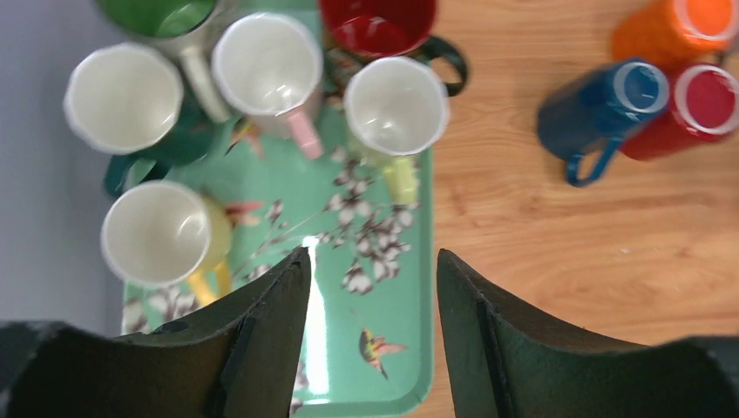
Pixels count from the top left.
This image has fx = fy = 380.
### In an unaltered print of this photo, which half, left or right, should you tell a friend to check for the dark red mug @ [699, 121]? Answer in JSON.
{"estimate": "right"}

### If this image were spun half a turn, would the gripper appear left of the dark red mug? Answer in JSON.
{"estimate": "no"}

